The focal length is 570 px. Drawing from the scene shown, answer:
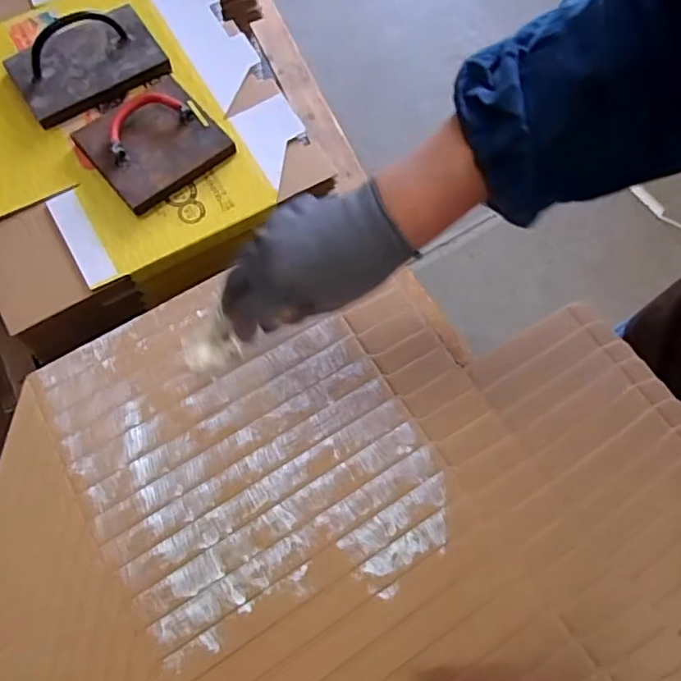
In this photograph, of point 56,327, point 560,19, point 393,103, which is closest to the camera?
point 560,19

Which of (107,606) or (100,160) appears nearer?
(107,606)

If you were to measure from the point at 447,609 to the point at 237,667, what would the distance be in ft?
0.50

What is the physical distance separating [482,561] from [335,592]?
0.366ft

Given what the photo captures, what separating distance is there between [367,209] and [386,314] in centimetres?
15.0

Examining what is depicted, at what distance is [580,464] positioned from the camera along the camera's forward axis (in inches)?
18.44

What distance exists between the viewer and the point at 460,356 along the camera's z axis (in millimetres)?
503

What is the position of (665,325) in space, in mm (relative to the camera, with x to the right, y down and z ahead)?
(367, -17, 645)

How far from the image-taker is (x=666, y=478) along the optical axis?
0.47 m

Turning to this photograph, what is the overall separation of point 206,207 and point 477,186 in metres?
0.66

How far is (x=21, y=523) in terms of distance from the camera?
0.44 metres

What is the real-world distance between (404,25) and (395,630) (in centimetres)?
171.8

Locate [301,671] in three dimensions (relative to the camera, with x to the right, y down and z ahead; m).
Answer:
(-0.027, 0.228, 0.392)

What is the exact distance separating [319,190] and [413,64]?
0.85m

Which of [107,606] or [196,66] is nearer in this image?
[107,606]

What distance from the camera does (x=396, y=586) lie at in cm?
41.5

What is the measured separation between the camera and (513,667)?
39.7 centimetres

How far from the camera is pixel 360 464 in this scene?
0.45 m

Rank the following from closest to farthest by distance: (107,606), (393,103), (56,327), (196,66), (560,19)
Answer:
(560,19), (107,606), (56,327), (196,66), (393,103)

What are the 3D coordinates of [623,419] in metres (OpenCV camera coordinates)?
(0.243, 0.068, 0.490)

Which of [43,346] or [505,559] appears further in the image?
[43,346]

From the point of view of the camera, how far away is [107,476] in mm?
450

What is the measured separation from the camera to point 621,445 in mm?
480
